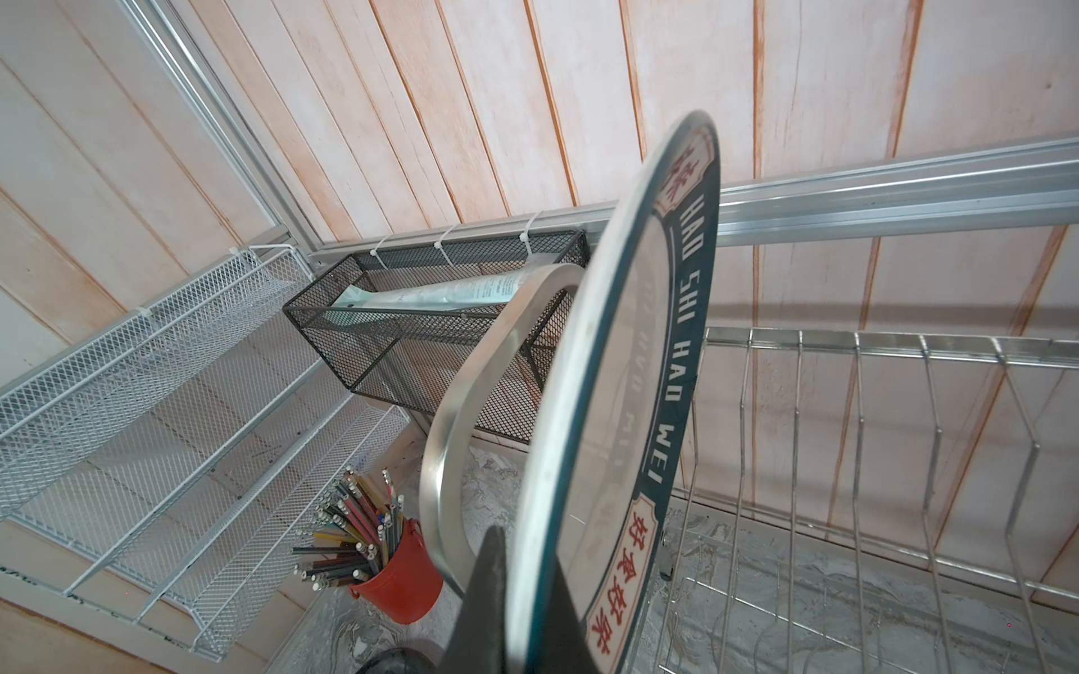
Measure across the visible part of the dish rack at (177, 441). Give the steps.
Real size ≈ 32.5 cm
Edges: (101, 335), (272, 593)
Apparent size = sqrt((272 - 101)^2 + (593 - 335)^2) = 310 px
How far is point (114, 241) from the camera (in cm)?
42.4
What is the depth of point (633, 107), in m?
0.277
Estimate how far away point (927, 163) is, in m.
0.199
